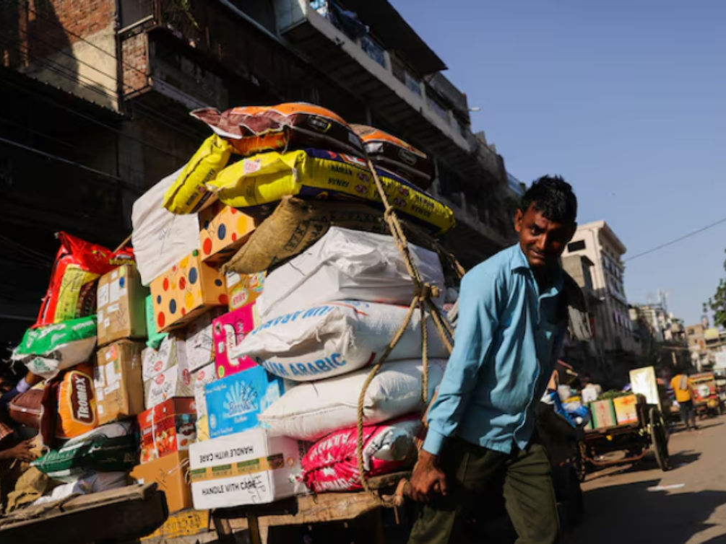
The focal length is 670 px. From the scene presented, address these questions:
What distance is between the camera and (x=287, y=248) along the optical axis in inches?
133

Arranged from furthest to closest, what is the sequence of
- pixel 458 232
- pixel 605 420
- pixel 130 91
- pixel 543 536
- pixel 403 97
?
pixel 458 232 → pixel 403 97 → pixel 130 91 → pixel 605 420 → pixel 543 536

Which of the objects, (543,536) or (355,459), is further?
(355,459)

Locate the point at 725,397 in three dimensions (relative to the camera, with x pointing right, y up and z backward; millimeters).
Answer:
(16366, -5690, -30288)

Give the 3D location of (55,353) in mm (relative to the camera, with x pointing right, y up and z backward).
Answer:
(-2069, -552, -4461)

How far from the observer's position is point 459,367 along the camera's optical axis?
205 centimetres

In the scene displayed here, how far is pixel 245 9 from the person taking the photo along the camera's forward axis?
53.0 ft

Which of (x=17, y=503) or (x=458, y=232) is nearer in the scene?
(x=17, y=503)

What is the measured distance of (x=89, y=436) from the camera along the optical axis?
13.2 ft

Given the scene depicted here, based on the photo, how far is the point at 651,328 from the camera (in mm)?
63188

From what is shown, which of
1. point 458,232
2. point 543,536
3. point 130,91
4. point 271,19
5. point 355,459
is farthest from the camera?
point 458,232

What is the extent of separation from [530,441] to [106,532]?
133 centimetres

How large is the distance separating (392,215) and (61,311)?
288 centimetres

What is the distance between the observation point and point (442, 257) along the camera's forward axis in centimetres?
383

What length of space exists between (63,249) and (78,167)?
20.6 feet

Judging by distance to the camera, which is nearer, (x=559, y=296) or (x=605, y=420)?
(x=559, y=296)

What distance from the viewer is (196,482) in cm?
321

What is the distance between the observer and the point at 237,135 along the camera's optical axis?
3.44 metres

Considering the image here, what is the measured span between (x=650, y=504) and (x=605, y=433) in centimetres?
242

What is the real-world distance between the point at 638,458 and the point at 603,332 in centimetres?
3876

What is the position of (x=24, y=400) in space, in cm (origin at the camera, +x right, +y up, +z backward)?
(-248, -94, -485)

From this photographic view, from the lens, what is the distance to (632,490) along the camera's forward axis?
6.98 meters

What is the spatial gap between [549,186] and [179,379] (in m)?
2.68
